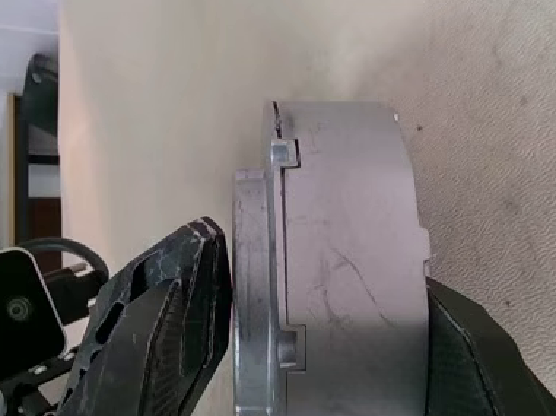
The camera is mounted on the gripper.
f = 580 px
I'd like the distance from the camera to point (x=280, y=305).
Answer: 8.2cm.
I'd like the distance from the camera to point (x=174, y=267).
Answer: 10.0cm.
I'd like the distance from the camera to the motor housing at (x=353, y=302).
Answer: 8.3cm.
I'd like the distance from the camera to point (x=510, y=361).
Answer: 7.3cm.
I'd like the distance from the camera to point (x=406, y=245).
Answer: 8.6cm.
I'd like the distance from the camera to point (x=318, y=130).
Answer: 9.9cm.
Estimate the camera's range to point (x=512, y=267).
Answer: 12.5cm.
